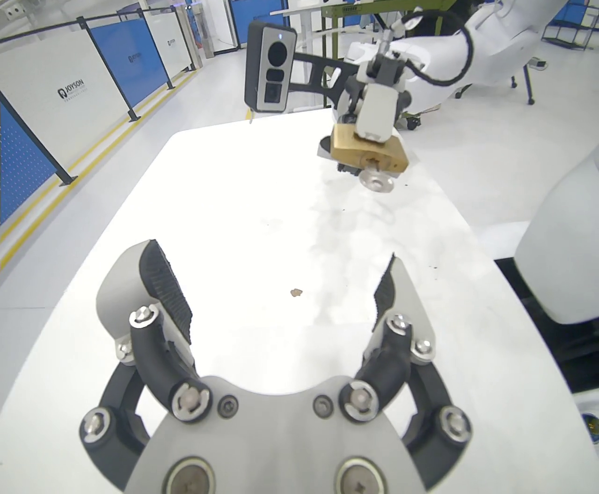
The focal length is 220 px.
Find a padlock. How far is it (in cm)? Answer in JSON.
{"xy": [367, 148], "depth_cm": 12.6}
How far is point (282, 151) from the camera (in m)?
0.492
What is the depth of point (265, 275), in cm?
29.3
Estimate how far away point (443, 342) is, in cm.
21.2
